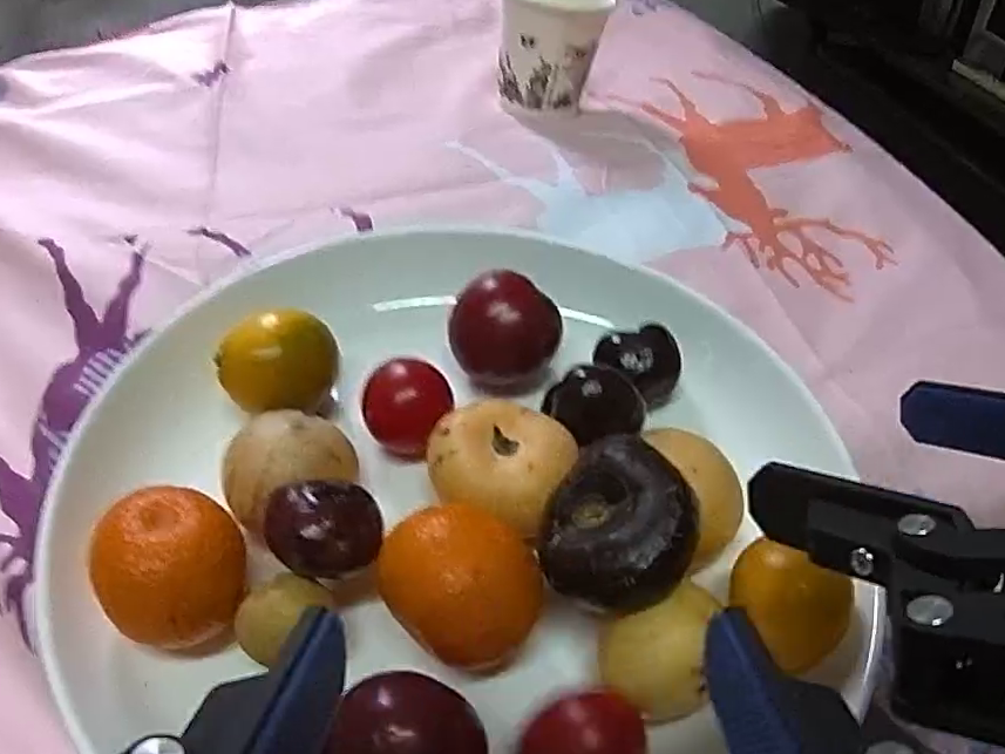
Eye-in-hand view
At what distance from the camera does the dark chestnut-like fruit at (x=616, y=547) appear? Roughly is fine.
17cm
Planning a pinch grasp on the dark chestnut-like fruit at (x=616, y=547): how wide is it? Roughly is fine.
4cm
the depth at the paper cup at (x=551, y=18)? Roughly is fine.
36cm
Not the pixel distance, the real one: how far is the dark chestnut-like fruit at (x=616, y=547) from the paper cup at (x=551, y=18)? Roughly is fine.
33cm
